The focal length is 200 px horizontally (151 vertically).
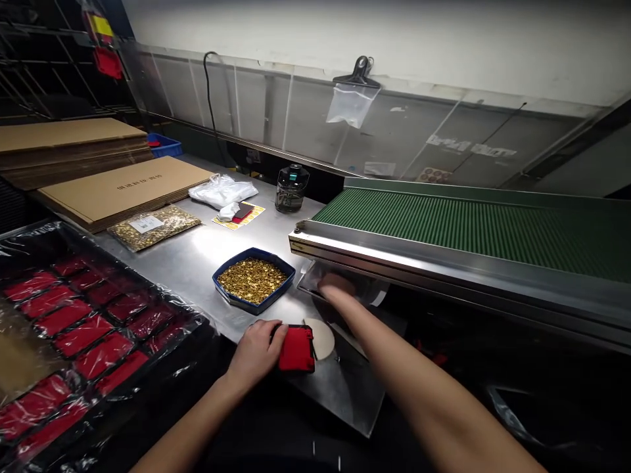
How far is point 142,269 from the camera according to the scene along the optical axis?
481 millimetres

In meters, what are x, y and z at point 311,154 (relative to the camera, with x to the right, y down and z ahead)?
(-0.019, -0.391, 0.737)

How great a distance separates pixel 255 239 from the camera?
0.64m

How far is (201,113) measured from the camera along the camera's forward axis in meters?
0.77

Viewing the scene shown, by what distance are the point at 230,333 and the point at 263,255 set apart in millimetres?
245

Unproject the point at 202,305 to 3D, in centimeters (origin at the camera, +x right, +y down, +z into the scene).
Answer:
(-26.8, 21.6, 44.5)

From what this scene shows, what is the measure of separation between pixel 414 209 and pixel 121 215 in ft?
2.95

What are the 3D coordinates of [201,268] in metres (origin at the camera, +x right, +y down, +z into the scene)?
(-0.312, 0.115, 0.514)

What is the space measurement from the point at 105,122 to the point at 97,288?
95.5cm

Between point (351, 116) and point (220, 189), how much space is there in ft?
1.74

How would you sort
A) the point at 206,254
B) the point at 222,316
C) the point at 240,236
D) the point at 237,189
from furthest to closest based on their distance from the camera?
the point at 237,189
the point at 240,236
the point at 206,254
the point at 222,316

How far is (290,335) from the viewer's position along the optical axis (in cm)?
40.6

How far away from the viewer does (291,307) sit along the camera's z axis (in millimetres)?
511

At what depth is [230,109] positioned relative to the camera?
0.74 m

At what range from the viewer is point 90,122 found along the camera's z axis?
2.350ft

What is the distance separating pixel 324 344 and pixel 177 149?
51.34 inches

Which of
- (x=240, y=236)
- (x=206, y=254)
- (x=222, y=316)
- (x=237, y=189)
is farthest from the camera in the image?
(x=237, y=189)

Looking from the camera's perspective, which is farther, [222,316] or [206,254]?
[206,254]

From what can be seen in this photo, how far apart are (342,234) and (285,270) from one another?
0.20 m

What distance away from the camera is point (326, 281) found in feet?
1.57

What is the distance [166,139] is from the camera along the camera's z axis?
0.99 meters

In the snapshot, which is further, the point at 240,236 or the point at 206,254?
the point at 240,236
